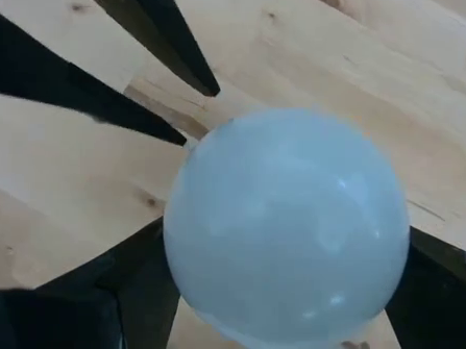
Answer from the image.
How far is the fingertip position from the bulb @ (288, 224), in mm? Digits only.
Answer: 39
